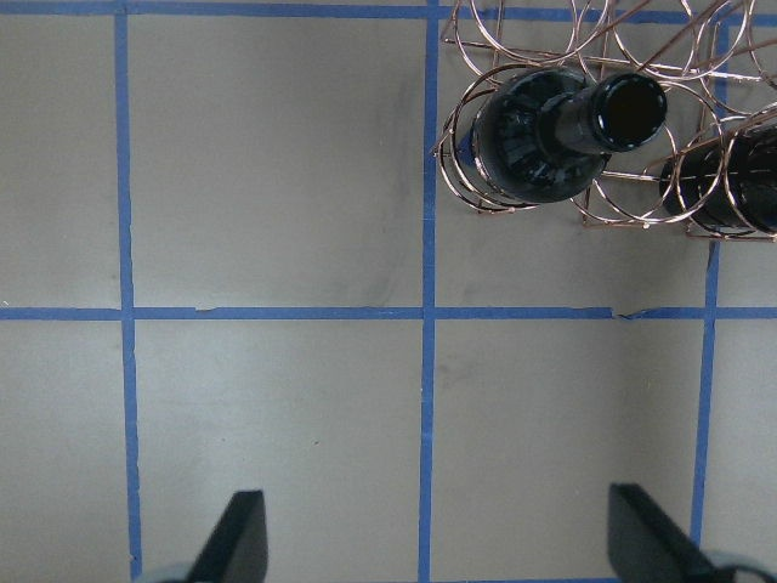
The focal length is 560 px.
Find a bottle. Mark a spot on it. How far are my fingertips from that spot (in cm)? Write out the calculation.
Where the fingertips would meet: at (433, 499), depth ≈ 16.0 cm
Bottle: at (546, 132), depth ≈ 25.9 cm
Ahead = object depth − fingertip depth = 25.9 − 16.0 = 9.9 cm
Right of the fingertips ≈ 5.9 cm
Down from the fingertips ≈ -13.2 cm
Straight-line distance = √(ahead² + right² + down²) = √(9.9² + 5.9² + (-13.2)²) = 17.5 cm
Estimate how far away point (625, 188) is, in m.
0.459
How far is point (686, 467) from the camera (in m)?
0.484
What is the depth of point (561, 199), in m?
0.302
